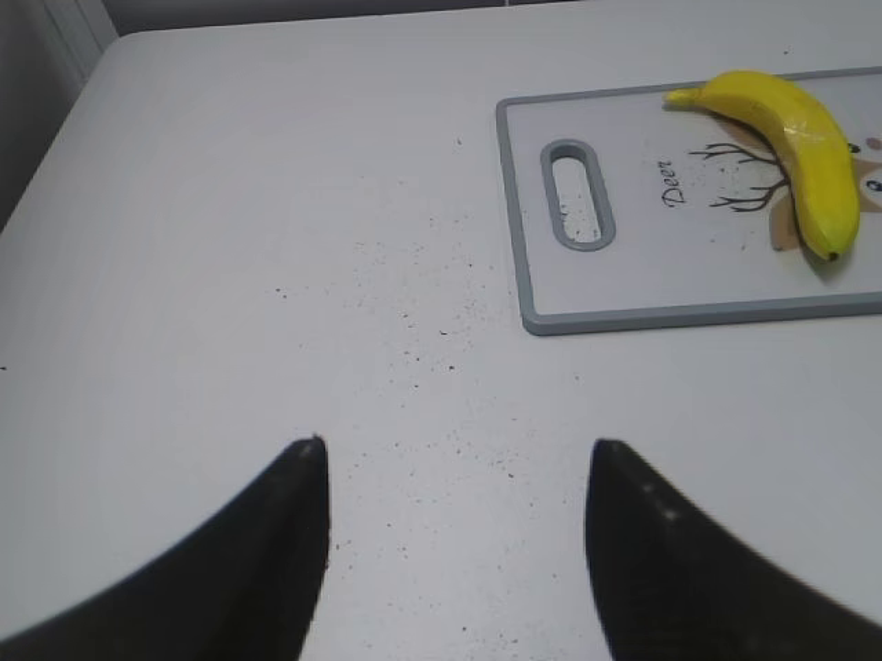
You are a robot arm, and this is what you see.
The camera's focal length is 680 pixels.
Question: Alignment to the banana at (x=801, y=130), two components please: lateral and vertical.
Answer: right: 22.3 centimetres, up: 2.2 centimetres

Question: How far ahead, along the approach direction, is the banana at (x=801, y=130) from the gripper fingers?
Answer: 34.5 centimetres

